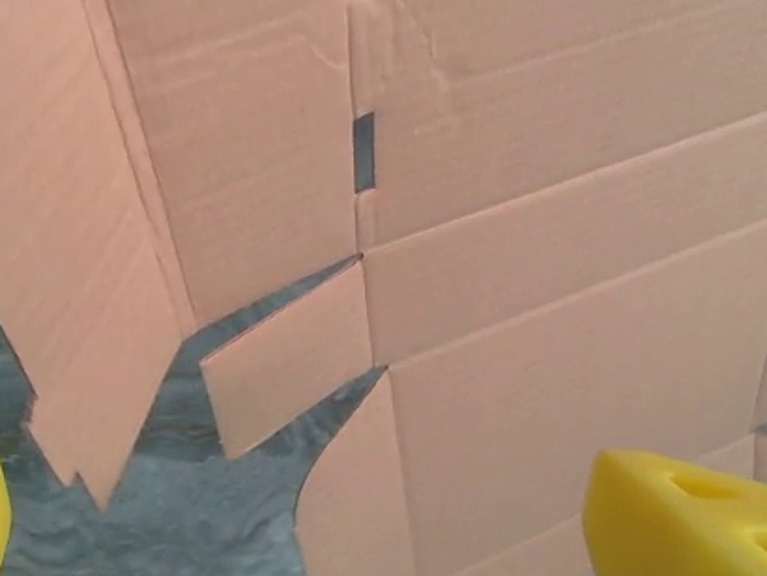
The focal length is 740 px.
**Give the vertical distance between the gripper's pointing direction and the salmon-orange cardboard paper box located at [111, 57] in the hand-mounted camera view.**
4.4 centimeters up

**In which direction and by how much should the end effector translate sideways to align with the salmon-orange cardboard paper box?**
2.9 centimeters to the left

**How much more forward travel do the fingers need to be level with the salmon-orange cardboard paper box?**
4.6 centimeters

